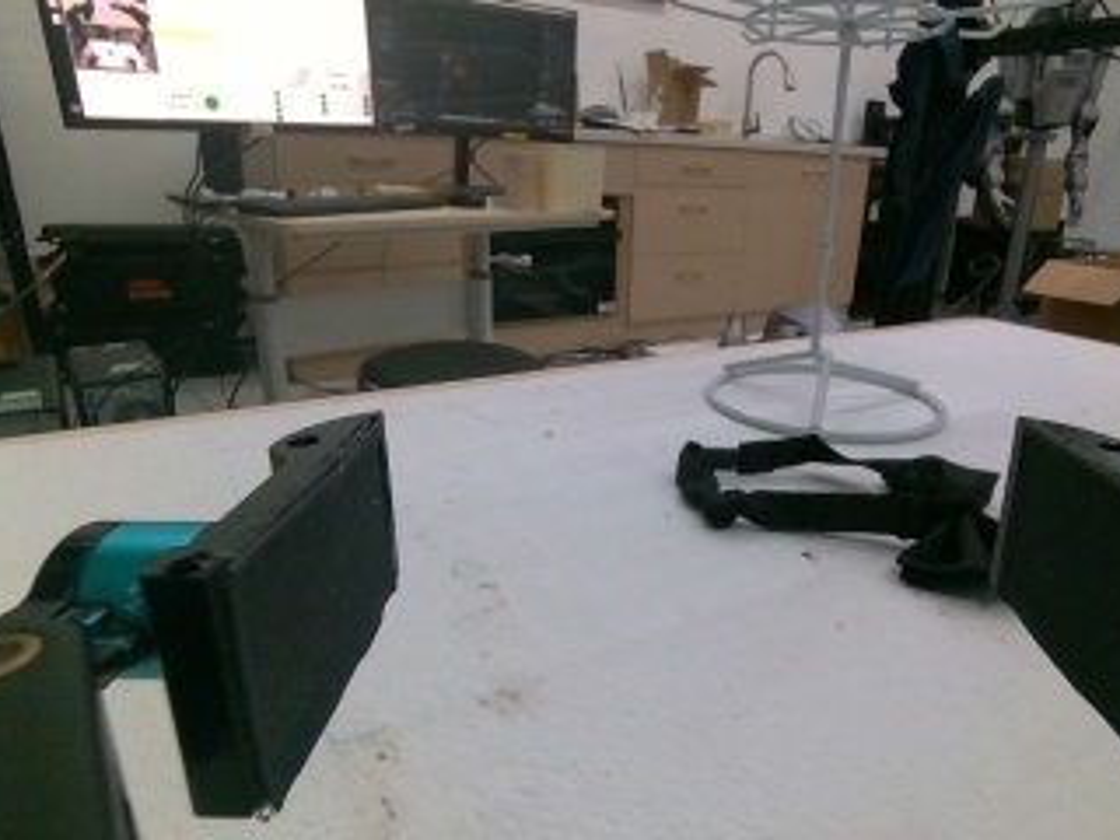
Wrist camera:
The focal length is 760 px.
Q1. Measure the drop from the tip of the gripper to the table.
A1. I'd estimate 9.3 cm.

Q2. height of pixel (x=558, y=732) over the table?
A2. It's 0.0 cm up.

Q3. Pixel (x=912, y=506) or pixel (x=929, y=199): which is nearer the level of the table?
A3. It's pixel (x=912, y=506).

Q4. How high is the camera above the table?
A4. The camera is at 13.9 cm.

